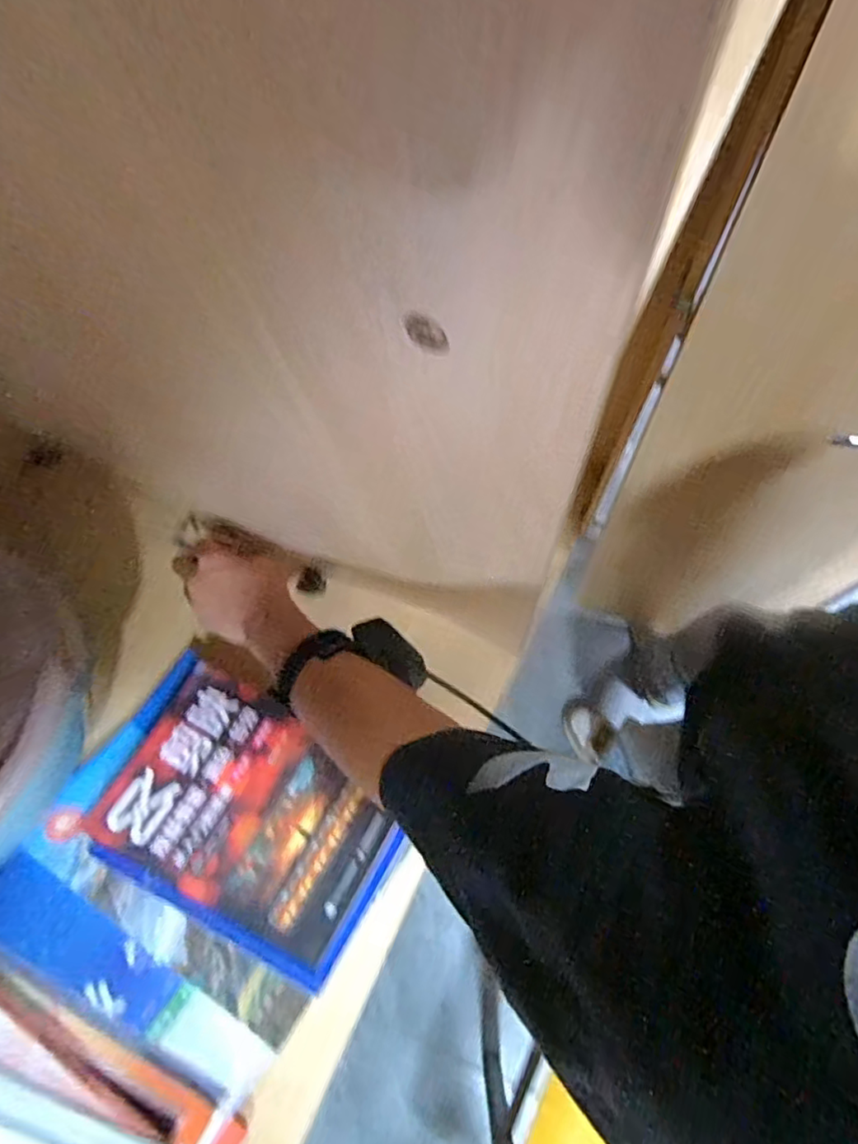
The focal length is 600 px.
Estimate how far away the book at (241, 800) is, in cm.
52.8
